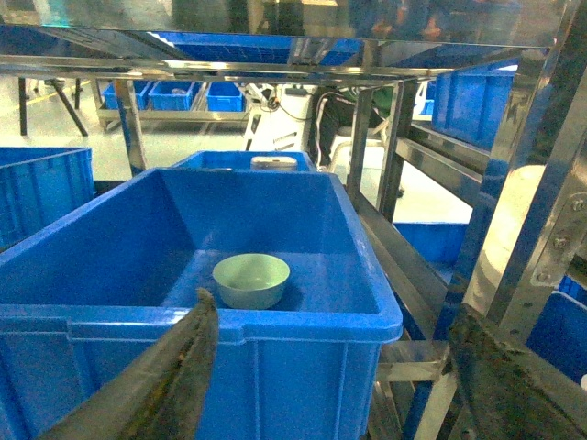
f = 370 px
[request] What does the arm have to do, in the gripper's frame, to bring its fingertips to the large blue crate seen at (x=292, y=378)? Use centimetres. Answer in JSON. Use signs: + is right and up and forward.
[reply] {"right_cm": -1.9, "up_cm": -17.4, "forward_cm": 11.1}
